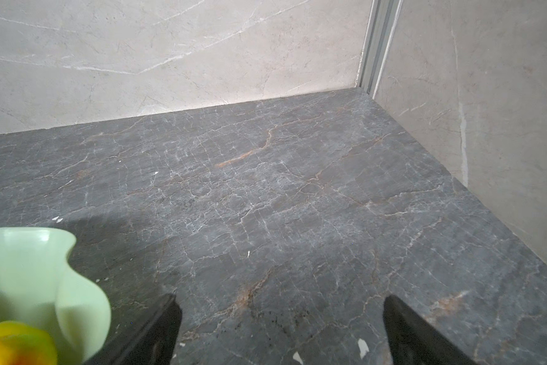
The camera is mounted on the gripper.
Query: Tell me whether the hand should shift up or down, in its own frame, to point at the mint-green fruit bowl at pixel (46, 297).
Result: down
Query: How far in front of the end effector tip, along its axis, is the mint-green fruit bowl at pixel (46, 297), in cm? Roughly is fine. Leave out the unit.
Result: 4
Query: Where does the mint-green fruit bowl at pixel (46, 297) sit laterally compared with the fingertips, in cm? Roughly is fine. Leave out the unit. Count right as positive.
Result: -18
